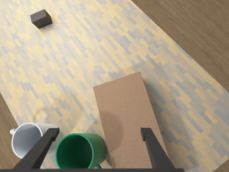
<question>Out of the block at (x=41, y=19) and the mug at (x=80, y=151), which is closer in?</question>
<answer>mug</answer>
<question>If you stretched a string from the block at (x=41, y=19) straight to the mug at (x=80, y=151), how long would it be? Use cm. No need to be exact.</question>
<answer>42</answer>
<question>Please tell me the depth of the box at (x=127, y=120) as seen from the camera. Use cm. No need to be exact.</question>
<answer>43</answer>
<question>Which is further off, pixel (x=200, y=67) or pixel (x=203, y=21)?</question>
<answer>pixel (x=203, y=21)</answer>
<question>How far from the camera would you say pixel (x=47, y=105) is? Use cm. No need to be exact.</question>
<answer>54</answer>
